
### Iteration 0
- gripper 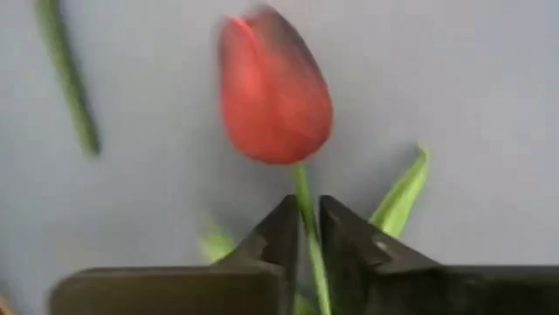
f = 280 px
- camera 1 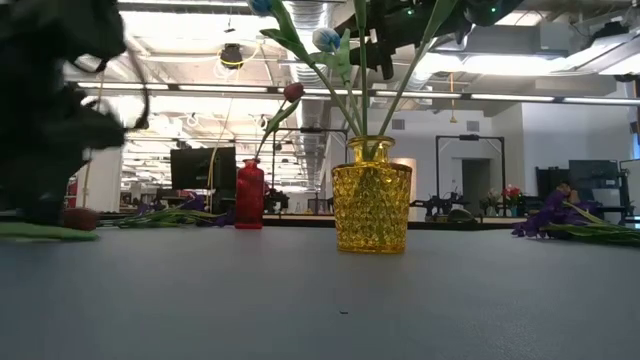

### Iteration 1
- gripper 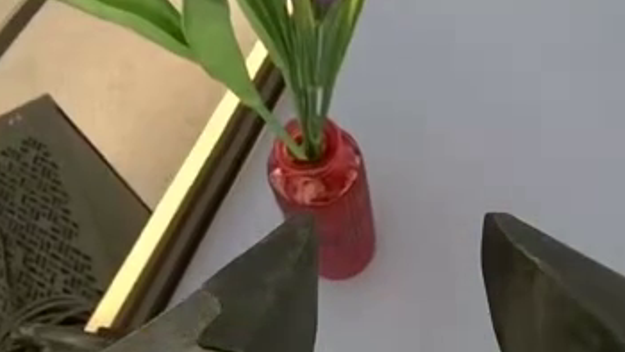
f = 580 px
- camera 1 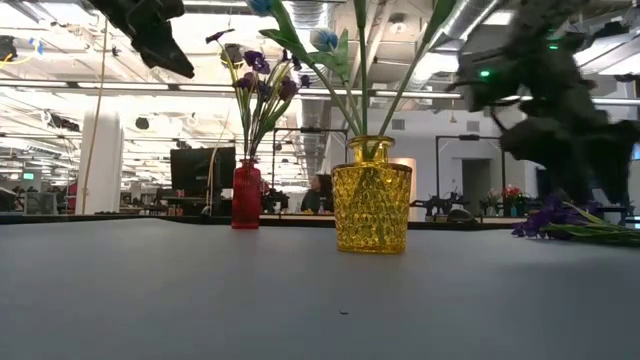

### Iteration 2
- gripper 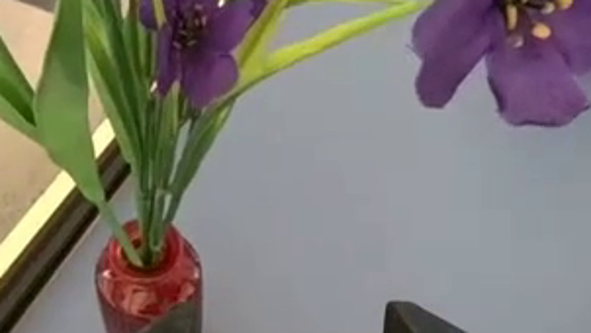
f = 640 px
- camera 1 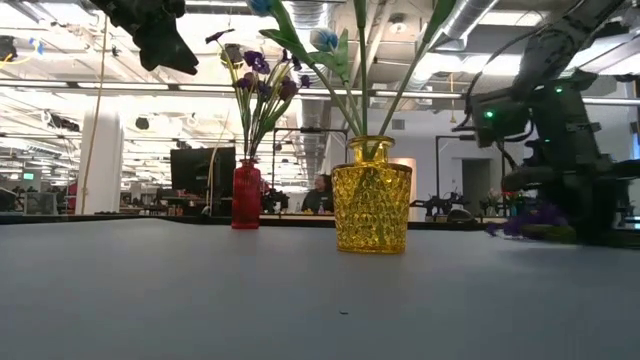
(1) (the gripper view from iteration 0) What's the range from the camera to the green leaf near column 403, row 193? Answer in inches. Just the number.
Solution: 4
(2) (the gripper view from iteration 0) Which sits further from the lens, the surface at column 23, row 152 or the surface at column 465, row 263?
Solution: surface at column 465, row 263
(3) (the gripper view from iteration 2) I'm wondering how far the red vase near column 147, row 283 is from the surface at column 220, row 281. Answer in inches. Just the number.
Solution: 6
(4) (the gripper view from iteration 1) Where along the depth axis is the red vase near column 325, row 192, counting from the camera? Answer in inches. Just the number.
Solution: 12
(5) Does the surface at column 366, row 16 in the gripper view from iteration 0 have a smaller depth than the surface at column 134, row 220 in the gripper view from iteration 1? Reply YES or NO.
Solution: YES
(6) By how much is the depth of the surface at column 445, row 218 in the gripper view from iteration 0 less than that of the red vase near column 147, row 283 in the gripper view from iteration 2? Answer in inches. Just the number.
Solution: 6
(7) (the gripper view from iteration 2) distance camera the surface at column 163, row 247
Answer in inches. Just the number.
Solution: 11
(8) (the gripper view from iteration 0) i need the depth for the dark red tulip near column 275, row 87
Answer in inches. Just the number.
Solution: 3
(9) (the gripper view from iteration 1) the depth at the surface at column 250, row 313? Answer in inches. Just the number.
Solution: 3
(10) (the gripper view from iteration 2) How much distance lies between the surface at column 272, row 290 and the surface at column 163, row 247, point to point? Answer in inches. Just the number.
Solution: 6
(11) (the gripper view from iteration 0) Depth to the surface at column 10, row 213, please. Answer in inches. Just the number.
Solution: 4
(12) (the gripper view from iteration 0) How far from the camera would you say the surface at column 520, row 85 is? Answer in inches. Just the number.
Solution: 5
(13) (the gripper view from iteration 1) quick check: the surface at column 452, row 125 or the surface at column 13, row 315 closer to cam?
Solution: surface at column 452, row 125
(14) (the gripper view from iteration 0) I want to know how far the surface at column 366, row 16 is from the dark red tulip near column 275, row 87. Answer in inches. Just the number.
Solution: 2
